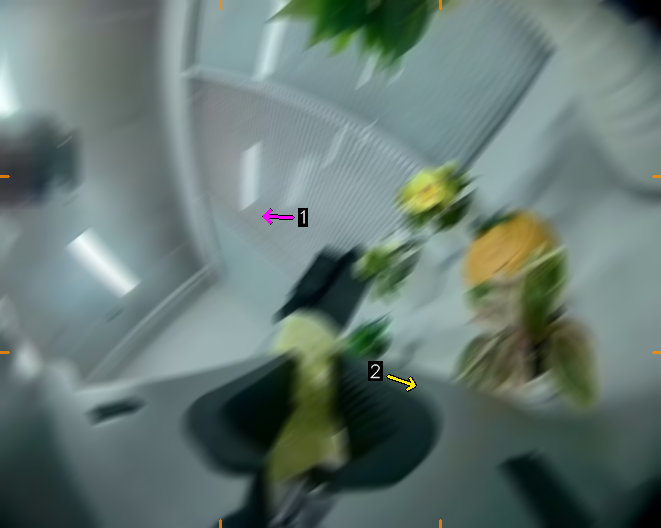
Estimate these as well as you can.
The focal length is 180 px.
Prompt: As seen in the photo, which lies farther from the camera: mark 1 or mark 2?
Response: mark 1

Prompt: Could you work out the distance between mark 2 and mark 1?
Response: ~1.31 metres

